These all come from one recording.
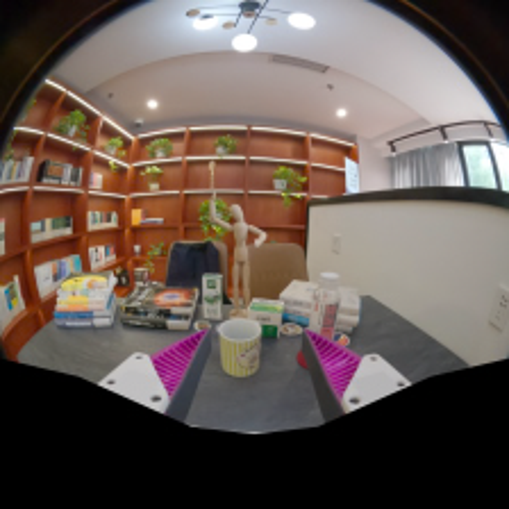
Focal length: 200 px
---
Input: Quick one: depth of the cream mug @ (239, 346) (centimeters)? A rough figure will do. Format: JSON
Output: {"estimate_cm": 31}
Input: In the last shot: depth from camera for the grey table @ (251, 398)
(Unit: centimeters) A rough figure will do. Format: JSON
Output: {"estimate_cm": 27}
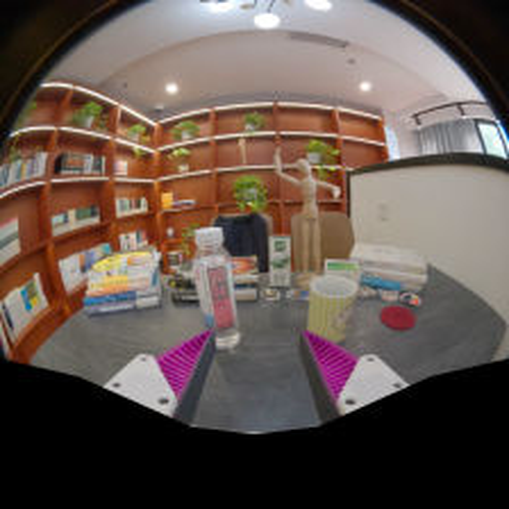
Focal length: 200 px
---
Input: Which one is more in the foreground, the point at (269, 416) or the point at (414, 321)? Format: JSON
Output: {"estimate": "point at (269, 416)"}
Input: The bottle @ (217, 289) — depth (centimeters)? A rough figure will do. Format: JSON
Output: {"estimate_cm": 27}
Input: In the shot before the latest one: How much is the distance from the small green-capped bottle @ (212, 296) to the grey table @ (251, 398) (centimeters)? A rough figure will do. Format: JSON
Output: {"estimate_cm": 31}
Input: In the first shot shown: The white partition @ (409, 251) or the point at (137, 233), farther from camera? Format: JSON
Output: {"estimate": "point at (137, 233)"}
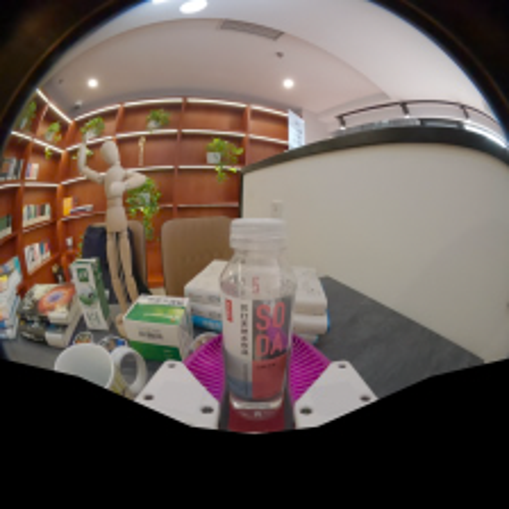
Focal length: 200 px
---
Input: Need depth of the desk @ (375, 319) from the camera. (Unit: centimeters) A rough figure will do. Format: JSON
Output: {"estimate_cm": 34}
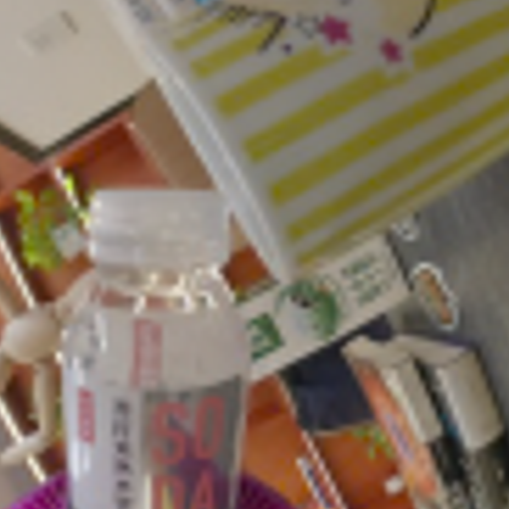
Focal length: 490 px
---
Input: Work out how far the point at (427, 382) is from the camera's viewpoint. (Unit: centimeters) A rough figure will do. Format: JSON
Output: {"estimate_cm": 30}
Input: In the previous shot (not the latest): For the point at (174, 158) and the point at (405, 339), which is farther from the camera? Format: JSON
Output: {"estimate": "point at (174, 158)"}
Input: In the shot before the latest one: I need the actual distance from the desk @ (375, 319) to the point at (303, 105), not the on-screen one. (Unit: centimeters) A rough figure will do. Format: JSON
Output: {"estimate_cm": 281}
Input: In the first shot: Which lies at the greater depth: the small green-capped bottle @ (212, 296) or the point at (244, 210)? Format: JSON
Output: {"estimate": "point at (244, 210)"}
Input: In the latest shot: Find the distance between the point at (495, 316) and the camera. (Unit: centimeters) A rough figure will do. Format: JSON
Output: {"estimate_cm": 22}
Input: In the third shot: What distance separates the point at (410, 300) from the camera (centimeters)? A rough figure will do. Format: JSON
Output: {"estimate_cm": 33}
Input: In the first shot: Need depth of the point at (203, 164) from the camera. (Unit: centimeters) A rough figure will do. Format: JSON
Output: {"estimate_cm": 240}
